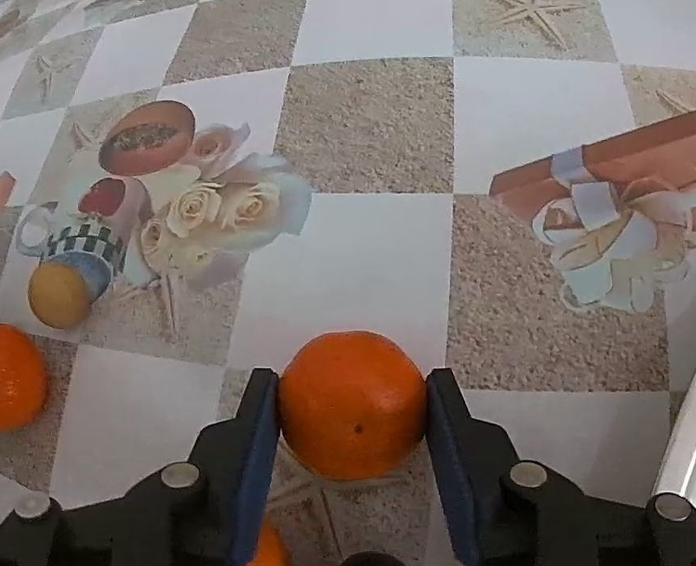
<question>If you measured straight from the spot at <248, 207> to the spot at <121, 510> with a ruler, what would you get?
Options: 6 centimeters | 3 centimeters | 26 centimeters | 12 centimeters</question>
<answer>12 centimeters</answer>
<question>Not the pixel distance, the real one: how far is the spot at <405, 213> from the spot at <195, 83>?
Options: 12 centimeters | 23 centimeters</question>
<answer>12 centimeters</answer>
<question>how far is it the spot at <56, 184> to the spot at <184, 472>
Options: 18 centimeters | 12 centimeters</question>
<answer>18 centimeters</answer>
